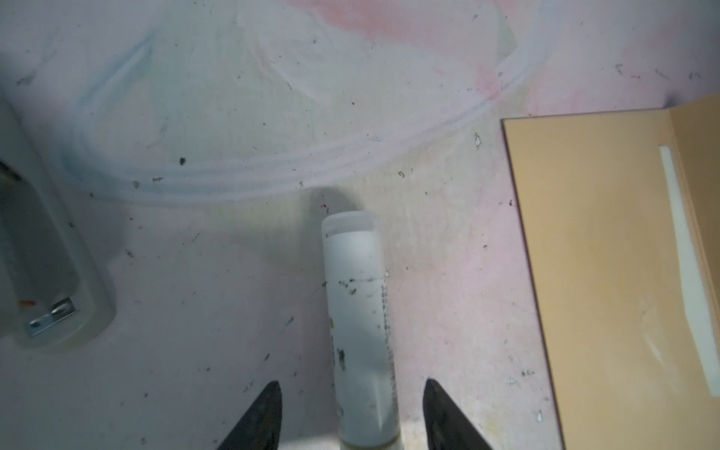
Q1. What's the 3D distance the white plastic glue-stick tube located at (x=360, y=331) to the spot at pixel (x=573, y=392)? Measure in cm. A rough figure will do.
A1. 12

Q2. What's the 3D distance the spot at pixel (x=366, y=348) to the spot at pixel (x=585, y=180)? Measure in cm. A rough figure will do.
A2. 15

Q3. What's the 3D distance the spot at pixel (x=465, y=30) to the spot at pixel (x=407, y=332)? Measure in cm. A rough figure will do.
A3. 16

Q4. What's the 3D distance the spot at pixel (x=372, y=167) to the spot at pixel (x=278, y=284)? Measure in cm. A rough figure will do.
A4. 7

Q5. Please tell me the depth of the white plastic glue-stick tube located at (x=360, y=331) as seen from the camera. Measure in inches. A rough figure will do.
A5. 4

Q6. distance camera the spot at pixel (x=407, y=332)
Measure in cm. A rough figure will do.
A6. 12

